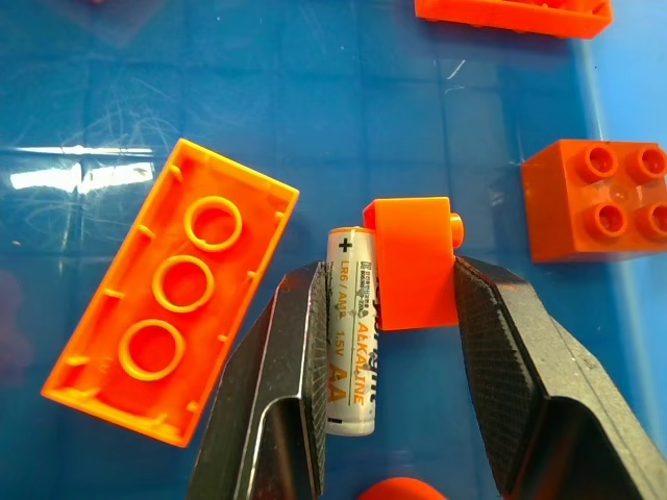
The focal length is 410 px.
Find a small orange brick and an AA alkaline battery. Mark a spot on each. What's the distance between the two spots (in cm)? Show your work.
Small orange brick: pixel (414, 263), depth: about 9.8 cm
AA alkaline battery: pixel (350, 333), depth: about 9.3 cm
Gap in the image plane: about 2.2 cm
Depth gap = 9.8 - 9.3 = 0.5 cm
Distance = sqrt(gap in the image plane^2 + depth gap^2) = sqrt(2.2^2 + 0.5^2) = 2.3 cm
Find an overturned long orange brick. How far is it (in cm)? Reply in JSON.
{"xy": [172, 304], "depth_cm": 9.6}
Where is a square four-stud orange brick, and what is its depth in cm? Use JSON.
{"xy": [594, 199], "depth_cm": 11.4}
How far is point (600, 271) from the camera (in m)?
0.132
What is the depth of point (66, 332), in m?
0.099
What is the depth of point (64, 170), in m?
0.111
